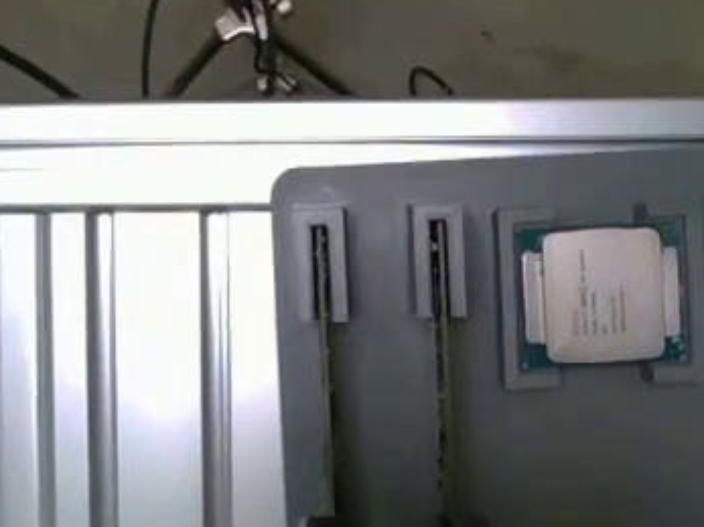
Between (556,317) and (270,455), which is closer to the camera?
(556,317)

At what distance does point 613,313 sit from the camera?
0.25 meters

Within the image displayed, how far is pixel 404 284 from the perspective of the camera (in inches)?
10.42

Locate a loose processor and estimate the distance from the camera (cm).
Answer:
(603, 296), 25.3 cm

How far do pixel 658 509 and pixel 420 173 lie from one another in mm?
138

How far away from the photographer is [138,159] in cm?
27.4

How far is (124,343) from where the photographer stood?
277 millimetres

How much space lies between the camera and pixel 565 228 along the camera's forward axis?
0.840ft

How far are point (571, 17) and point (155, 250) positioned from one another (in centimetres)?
98.7

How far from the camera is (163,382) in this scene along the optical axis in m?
0.28

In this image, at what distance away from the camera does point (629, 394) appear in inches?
10.55

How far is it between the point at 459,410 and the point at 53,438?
0.462ft

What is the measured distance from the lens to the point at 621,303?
0.25 m

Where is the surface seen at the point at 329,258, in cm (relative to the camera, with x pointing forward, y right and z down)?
(24.5, -0.7, -0.2)

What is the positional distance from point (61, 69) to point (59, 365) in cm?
95.0

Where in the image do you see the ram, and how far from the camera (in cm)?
[441,357], 25.9 cm

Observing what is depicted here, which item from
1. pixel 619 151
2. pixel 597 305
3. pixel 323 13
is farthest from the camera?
pixel 323 13

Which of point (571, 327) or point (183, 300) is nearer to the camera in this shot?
point (571, 327)

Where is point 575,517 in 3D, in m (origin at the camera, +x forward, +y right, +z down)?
(0.270, 0.074, 0.085)
